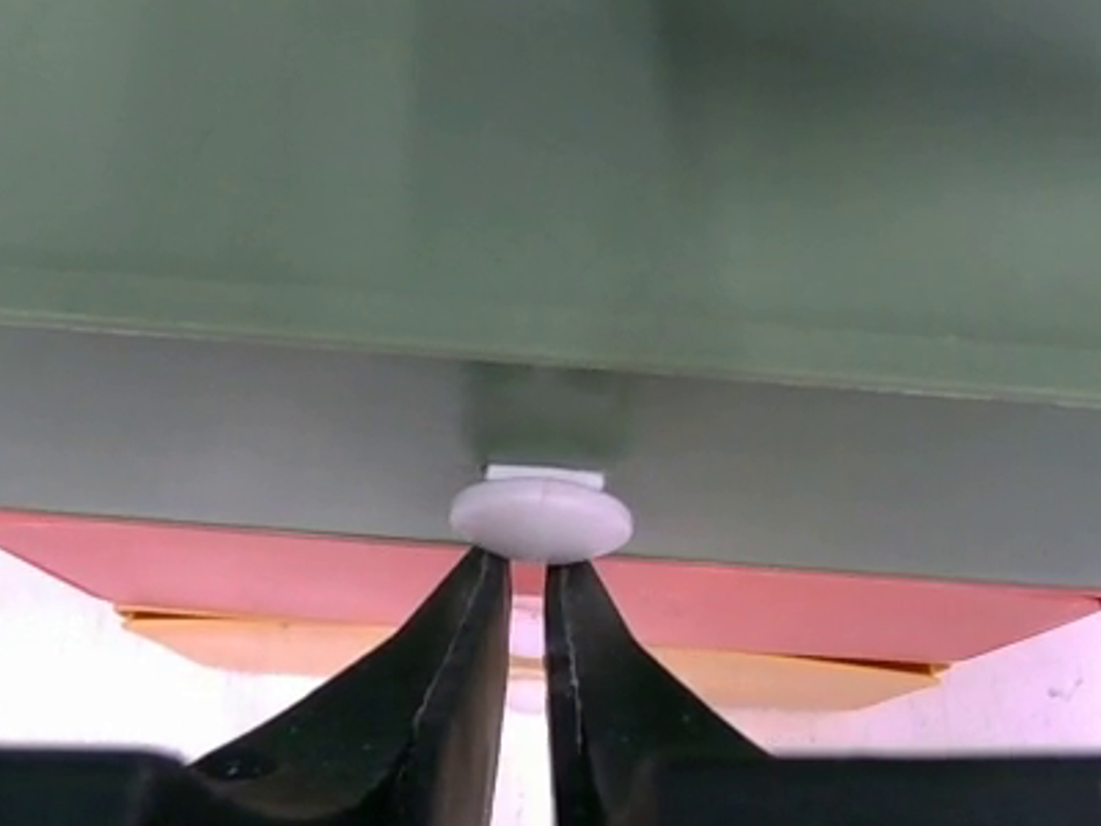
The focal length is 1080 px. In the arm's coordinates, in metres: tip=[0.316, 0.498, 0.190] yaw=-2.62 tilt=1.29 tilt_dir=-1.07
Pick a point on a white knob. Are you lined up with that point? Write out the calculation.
White knob: pixel (529, 516)
Spot straight below the gripper: (524, 571)
Offset right in the image ≈ 0.000 m
Offset up in the image ≈ -0.001 m
Image right, in the arm's axes = (cos(yaw), sin(yaw)) = (cos(-2.62), sin(-2.62)) = (-0.867, -0.498)
Image up, in the arm's axes = (-sin(yaw), cos(yaw)) = (0.498, -0.867)
Move = offset right × image right + offset up × image up = 0.000 × (-0.867, -0.498) + (-0.001) × (0.498, -0.867) = (0.000, 0.001) m
Target = tip + move = (0.316, 0.498) + (0.000, 0.001) = (0.316, 0.499) m
Length of the move = √(0.000² + 0.001²) = 0.001 m
Lined up (within 0.02 m)? 0.001 < 0.02, so yes
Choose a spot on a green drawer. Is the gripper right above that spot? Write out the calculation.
Green drawer: pixel (298, 89)
Spot straight below the gripper: (524, 571)
Offset right in the image ≈ -0.026 m
Offset up in the image ≈ 0.035 m
Image right, in the arm's axes = (cos(yaw), sin(yaw)) = (cos(-2.62), sin(-2.62)) = (-0.867, -0.498)
Image up, in the arm's axes = (-sin(yaw), cos(yaw)) = (0.498, -0.867)
Move = offset right × image right + offset up × image up = -0.026 × (-0.867, -0.498) + 0.035 × (0.498, -0.867) = (0.040, -0.017) m
Target = tip + move = (0.316, 0.498) + (0.040, -0.017) = (0.356, 0.481) m
Length of the move = √(0.040² + (-0.017)²) = 0.043 m
Lined up (within 0.02 m)? 0.043 ≥ 0.02, so no
